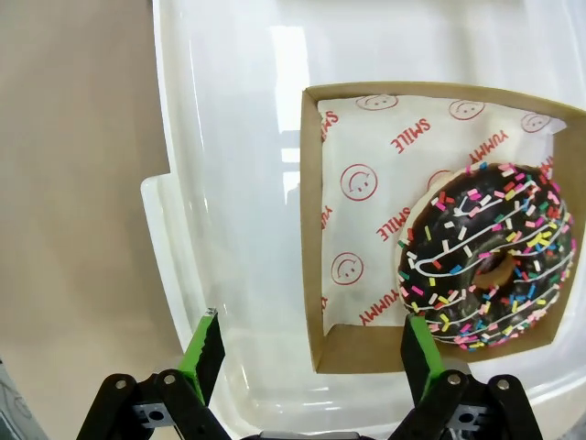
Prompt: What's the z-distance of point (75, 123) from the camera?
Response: about 16.3 cm

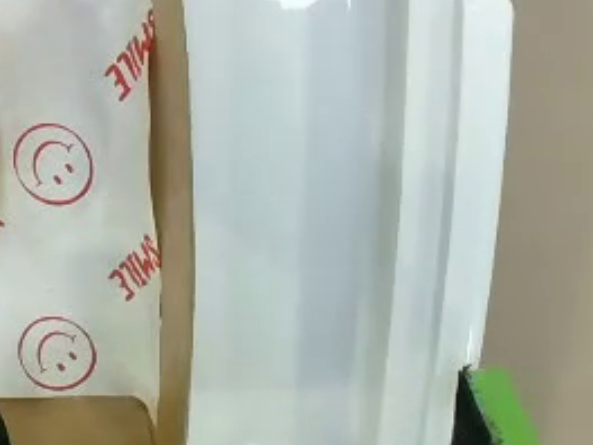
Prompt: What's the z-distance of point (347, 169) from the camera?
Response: about 16.8 cm

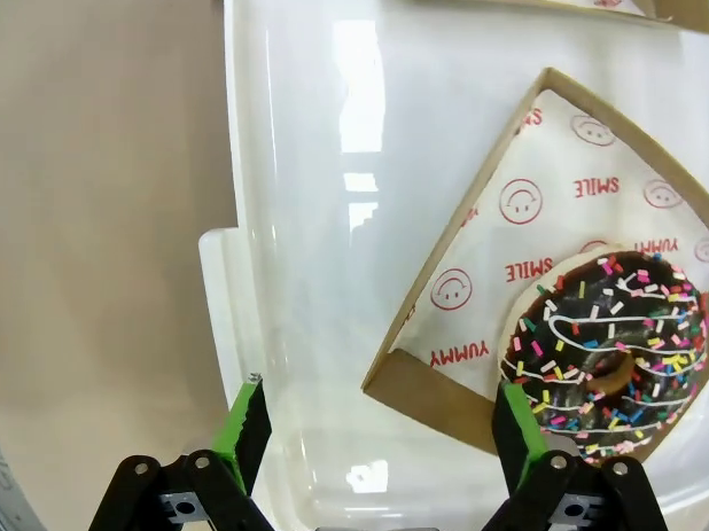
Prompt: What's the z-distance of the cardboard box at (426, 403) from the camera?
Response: about 16.0 cm

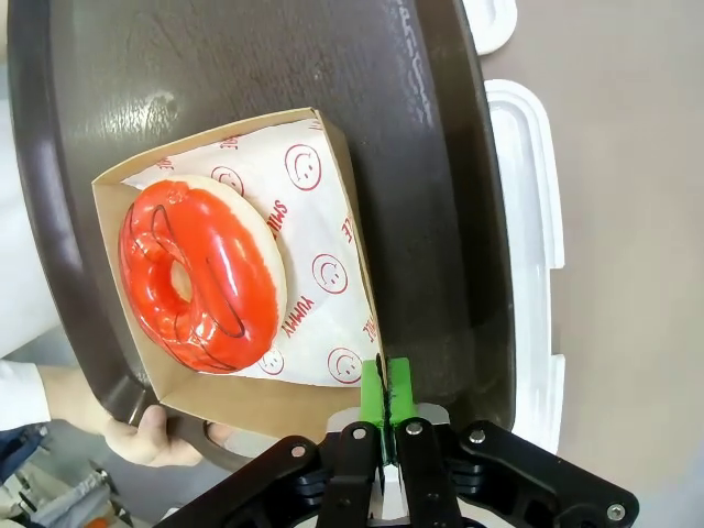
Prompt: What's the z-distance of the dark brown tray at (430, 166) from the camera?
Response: about 16.0 cm

